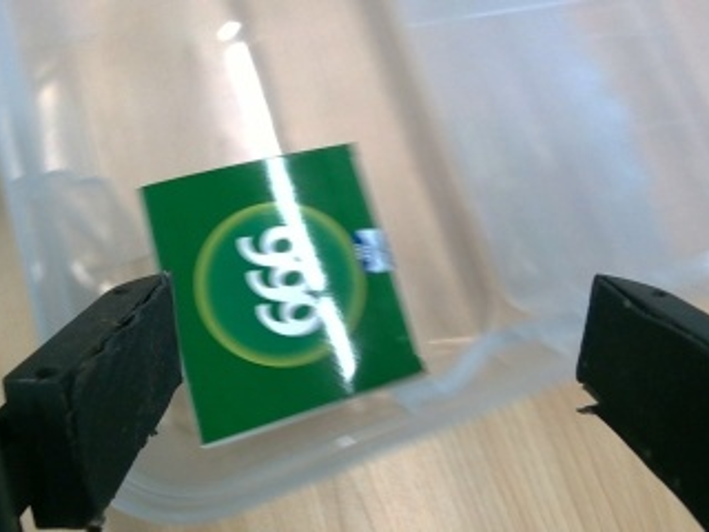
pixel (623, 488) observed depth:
25.9 centimeters.
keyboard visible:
N.
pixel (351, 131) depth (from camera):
27.4 centimeters.
